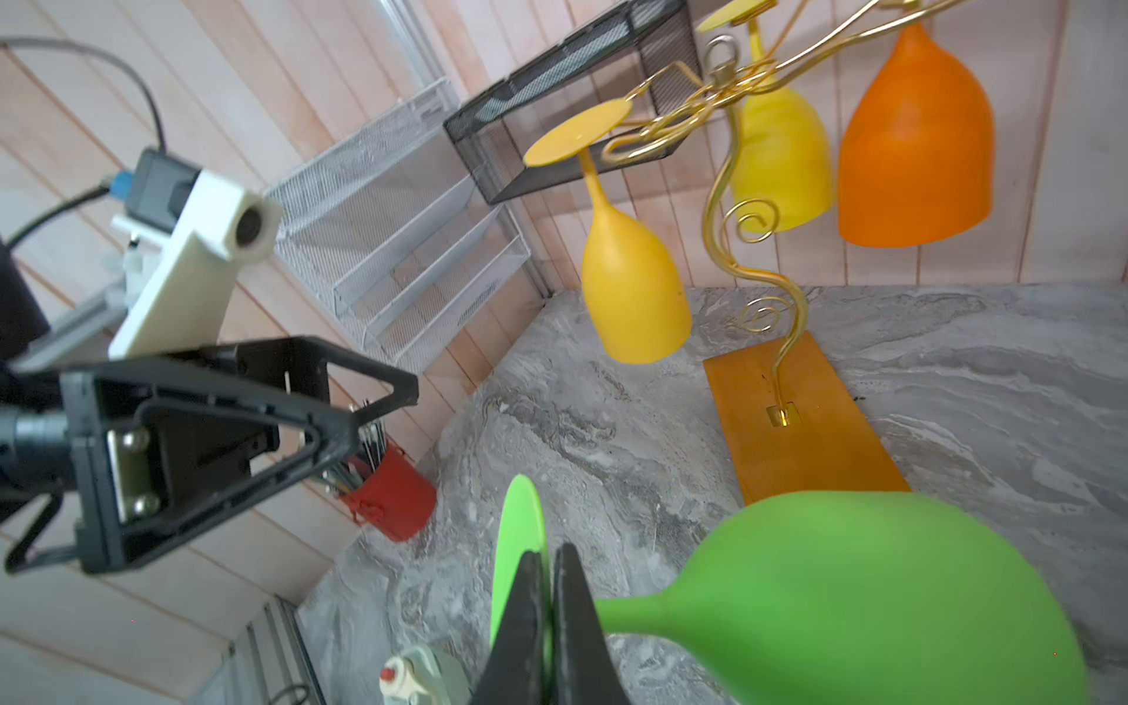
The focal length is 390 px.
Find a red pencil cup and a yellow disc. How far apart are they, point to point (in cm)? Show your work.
Red pencil cup: pixel (393, 500), depth ≈ 54.5 cm
Yellow disc: pixel (597, 121), depth ≈ 26.6 cm
Offset across the image ≈ 41.7 cm
Depth offset = 54.5 − 26.6 = 27.9 cm
Distance = √(offset across the image² + depth offset²) = √(41.7² + 27.9²) = 50.2 cm
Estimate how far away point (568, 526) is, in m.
0.462
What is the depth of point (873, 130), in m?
0.252
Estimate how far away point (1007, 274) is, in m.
0.428
